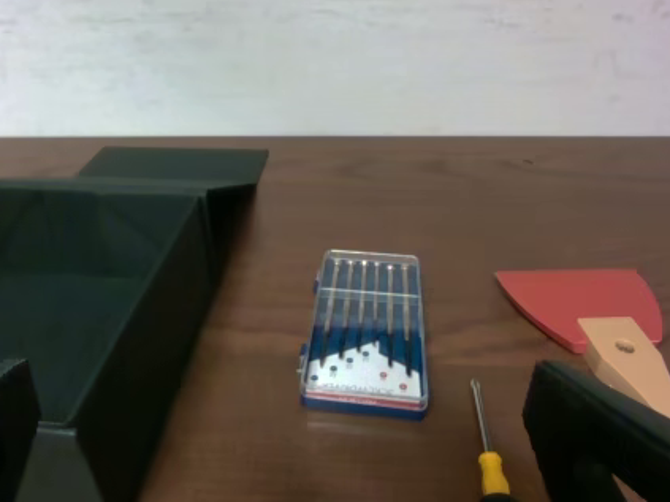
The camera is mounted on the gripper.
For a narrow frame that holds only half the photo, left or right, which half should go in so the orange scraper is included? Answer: right
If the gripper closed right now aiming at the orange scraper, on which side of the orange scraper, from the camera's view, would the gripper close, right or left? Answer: left
